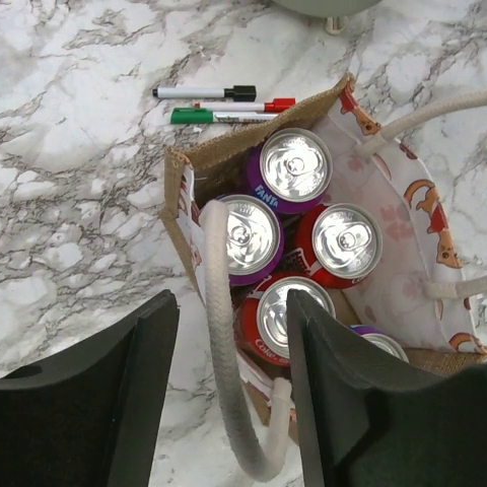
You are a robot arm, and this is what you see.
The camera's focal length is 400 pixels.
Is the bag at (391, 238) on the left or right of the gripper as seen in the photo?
Right, that's it.
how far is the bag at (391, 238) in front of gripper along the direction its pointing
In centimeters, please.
11.6 cm forward.
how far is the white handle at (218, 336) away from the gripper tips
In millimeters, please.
Approximately 18 mm.
